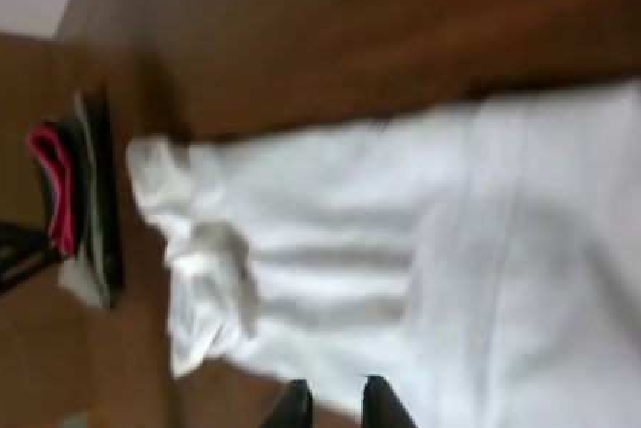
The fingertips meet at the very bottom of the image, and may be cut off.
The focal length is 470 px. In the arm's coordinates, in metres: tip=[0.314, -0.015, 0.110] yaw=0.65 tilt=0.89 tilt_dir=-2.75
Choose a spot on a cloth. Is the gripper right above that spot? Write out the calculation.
Cloth: at (531, 274)
Where the gripper would land: (592, 294)
Gap right in the image ≈ -0.024 m
Gap up in the image ≈ 0.002 m
Image right, in the arm's axes = (cos(yaw), sin(yaw)) = (cos(0.65), sin(0.65)) = (0.796, 0.605)
Image up, in the arm's axes = (-sin(yaw), cos(yaw)) = (-0.605, 0.796)
Move = gap right × image right + gap up × image up = -0.024 × (0.796, 0.605) + 0.002 × (-0.605, 0.796) = (-0.020, -0.013) m
Target = tip + move = (0.314, -0.015) + (-0.020, -0.013) = (0.294, -0.028) m
Distance to move = √((-0.020)² + (-0.013)²) = 0.024 m
Lined up (within 0.02 m)? 0.024 ≥ 0.02, so no
